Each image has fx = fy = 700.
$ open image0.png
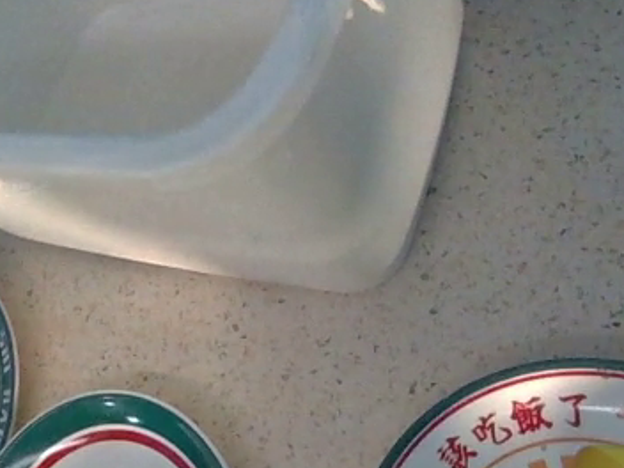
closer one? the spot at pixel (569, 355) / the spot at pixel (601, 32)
The spot at pixel (569, 355)
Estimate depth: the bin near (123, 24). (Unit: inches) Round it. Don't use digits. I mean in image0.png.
Eighteen inches
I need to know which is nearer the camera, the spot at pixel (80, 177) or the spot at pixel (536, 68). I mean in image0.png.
The spot at pixel (80, 177)
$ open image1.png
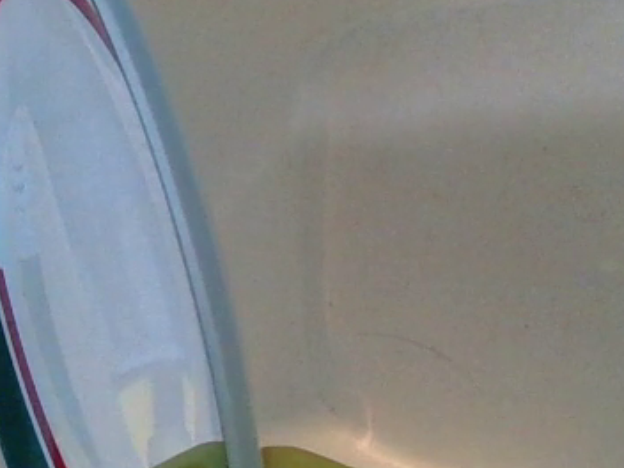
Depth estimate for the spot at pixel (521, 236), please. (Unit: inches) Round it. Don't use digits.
Ten inches
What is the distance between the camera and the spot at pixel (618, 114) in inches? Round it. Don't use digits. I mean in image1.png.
Nine inches
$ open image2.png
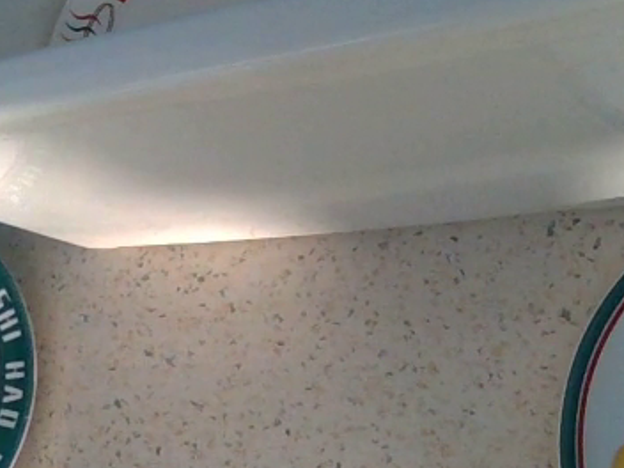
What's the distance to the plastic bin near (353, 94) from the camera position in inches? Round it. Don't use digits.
Six inches
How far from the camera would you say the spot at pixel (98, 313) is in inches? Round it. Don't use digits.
Thirteen inches
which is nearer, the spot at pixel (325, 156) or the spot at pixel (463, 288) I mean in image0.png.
The spot at pixel (325, 156)
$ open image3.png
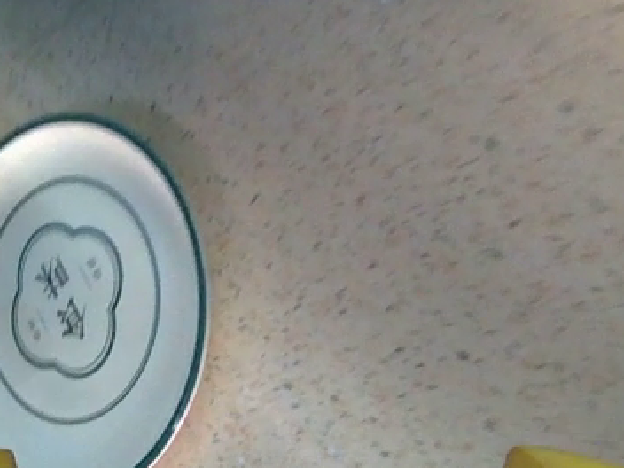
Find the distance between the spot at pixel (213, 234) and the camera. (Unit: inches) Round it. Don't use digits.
Twelve inches
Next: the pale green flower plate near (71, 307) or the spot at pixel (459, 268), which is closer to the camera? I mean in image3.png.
The spot at pixel (459, 268)
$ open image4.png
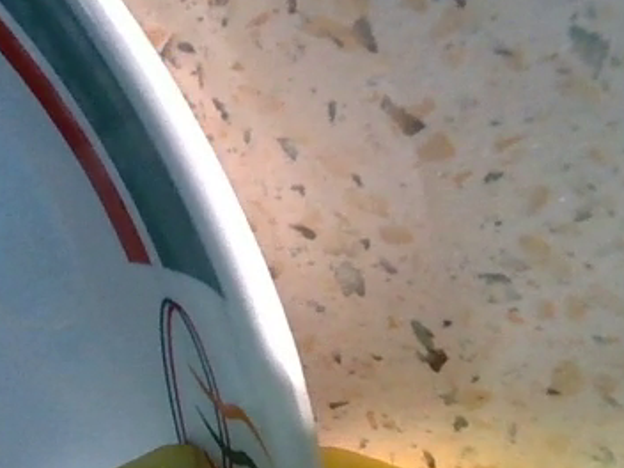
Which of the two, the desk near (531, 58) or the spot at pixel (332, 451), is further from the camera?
The spot at pixel (332, 451)
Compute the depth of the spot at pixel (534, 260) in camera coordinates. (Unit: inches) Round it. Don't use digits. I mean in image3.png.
Nine inches
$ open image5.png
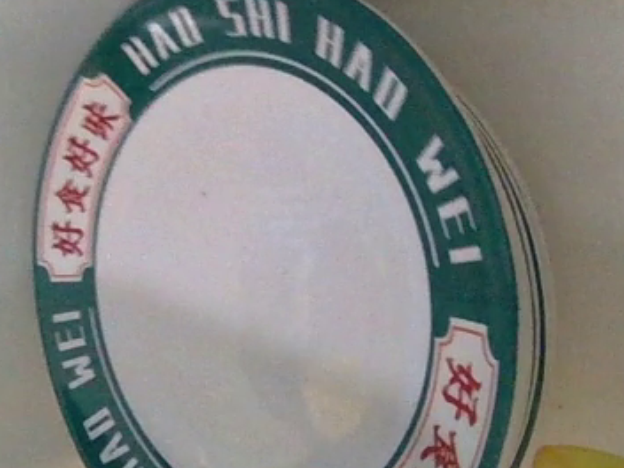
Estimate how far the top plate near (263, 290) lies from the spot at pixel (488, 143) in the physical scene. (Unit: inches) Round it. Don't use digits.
Three inches
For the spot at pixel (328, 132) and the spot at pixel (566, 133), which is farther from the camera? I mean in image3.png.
The spot at pixel (328, 132)
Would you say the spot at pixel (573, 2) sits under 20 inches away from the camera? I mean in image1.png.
Yes
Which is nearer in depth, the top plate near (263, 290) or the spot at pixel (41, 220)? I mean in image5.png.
The top plate near (263, 290)
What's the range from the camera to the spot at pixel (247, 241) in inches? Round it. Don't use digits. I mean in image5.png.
Eight inches
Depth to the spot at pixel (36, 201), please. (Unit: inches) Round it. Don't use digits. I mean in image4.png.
Three inches
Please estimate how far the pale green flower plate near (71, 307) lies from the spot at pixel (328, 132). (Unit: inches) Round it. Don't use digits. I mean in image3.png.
Six inches
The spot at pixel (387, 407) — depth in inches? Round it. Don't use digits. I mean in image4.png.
Three inches
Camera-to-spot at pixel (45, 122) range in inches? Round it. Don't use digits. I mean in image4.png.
Three inches
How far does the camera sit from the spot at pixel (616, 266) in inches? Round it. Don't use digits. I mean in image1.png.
Nine inches
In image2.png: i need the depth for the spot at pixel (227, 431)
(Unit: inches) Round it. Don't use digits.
Eleven inches
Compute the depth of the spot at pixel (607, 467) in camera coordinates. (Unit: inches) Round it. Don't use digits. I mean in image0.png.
Three inches
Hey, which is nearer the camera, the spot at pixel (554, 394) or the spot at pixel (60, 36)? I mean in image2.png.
The spot at pixel (554, 394)
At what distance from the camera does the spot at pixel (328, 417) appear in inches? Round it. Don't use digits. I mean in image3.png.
Ten inches
